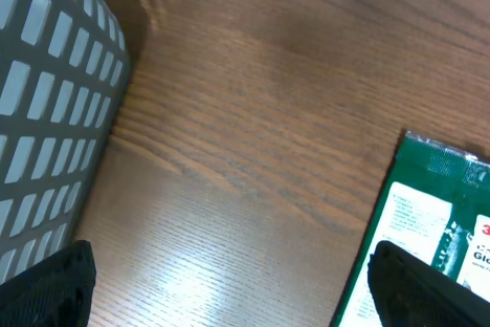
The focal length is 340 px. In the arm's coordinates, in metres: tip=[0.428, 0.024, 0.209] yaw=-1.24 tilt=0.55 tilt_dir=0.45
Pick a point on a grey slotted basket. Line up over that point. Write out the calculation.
Grey slotted basket: pixel (13, 64)
Spot straight below the gripper: (245, 196)
Gap right in the image ≈ -0.104 m
Gap up in the image ≈ 0.072 m
Image right, in the arm's axes = (cos(yaw), sin(yaw)) = (cos(-1.24), sin(-1.24)) = (0.325, -0.946)
Image up, in the arm's axes = (-sin(yaw), cos(yaw)) = (0.946, 0.325)
Move = gap right * image right + gap up * image up = -0.104 * (0.325, -0.946) + 0.072 * (0.946, 0.325) = (0.034, 0.122) m
Goal = tip + move = (0.428, 0.024) + (0.034, 0.122) = (0.462, 0.146) m
Length of the move = sqrt(0.034^2 + 0.122^2) = 0.127 m
Already lined up (within 0.02 m)? 0.127 >= 0.02, so no
